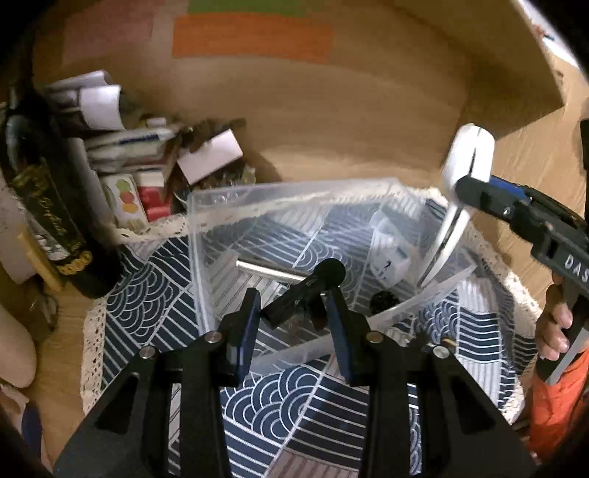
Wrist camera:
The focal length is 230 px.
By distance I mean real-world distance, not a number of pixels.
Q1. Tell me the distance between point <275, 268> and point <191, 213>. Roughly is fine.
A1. about 10 cm

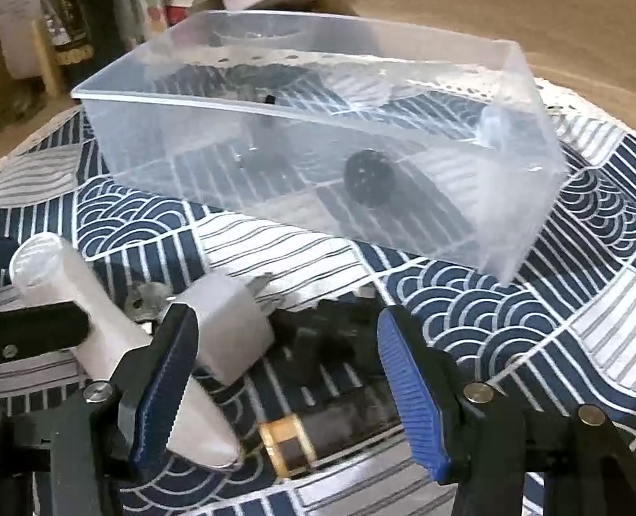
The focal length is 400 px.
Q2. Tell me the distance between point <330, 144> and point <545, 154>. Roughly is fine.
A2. about 10 cm

